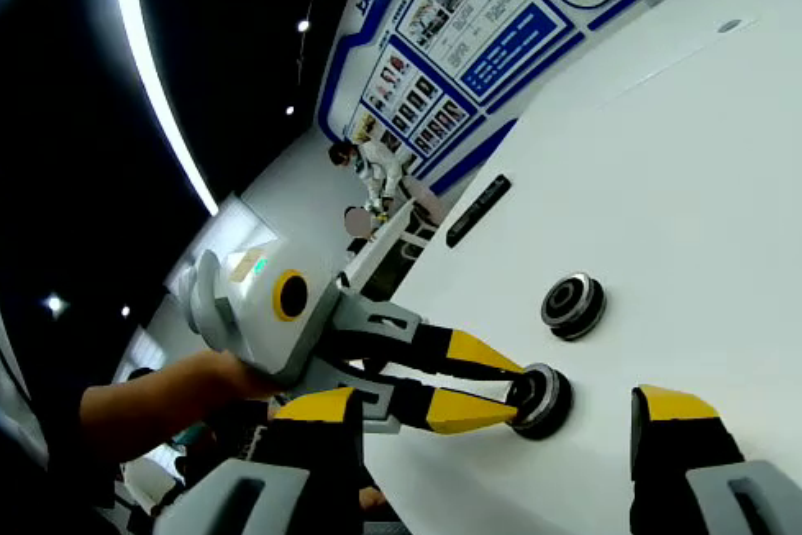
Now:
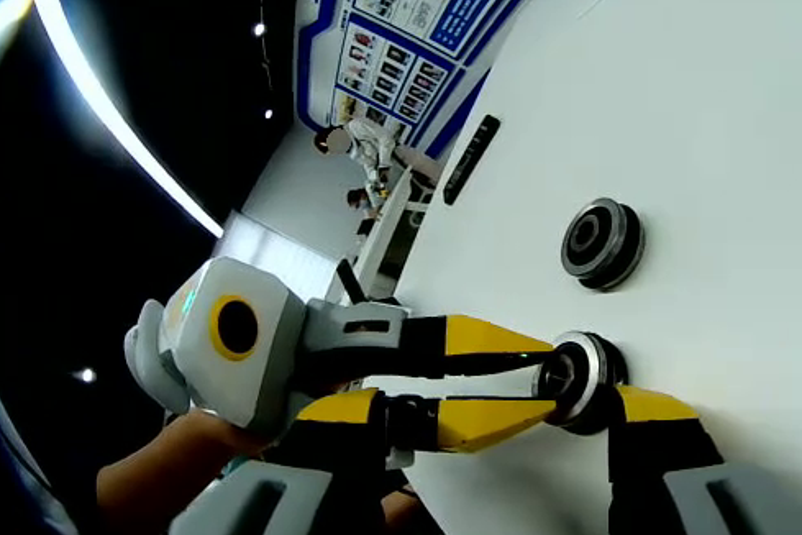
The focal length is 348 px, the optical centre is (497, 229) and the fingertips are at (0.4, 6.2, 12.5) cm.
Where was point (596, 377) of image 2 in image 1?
[548, 398]
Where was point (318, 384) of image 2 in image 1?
[337, 356]
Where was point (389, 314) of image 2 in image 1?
[407, 316]
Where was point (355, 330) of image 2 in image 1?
[377, 321]
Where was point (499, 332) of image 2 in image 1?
[488, 350]
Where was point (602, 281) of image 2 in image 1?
[567, 333]
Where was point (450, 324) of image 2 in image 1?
[454, 335]
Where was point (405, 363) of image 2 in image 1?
[410, 357]
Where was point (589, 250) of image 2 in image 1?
[562, 308]
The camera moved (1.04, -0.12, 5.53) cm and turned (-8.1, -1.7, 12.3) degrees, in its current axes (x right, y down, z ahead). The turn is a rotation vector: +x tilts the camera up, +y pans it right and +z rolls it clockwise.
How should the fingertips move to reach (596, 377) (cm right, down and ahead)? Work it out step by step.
Match in image 1: (548, 398)
Lens distortion: too large to triangulate
Depth by eye ≈ 11.8 cm
Right of the camera ≈ 3.7 cm
Down from the camera ≈ 5.5 cm
From the fingertips = (right, down, depth) - fingertips = (3.7, 5.5, 11.8) - (0.4, 6.2, 12.5) = (3.3, -0.7, -0.7) cm
Would closing now pinch that exact spot? maybe
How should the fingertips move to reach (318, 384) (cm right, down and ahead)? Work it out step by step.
Match in image 1: (337, 356)
Lens distortion: too large to triangulate
Depth by eye ≈ 14.7 cm
Right of the camera ≈ -9.0 cm
Down from the camera ≈ 7.9 cm
From the fingertips = (right, down, depth) - fingertips = (-9.0, 7.9, 14.7) - (0.4, 6.2, 12.5) = (-9.4, 1.7, 2.2) cm
Would closing now pinch that exact spot? no
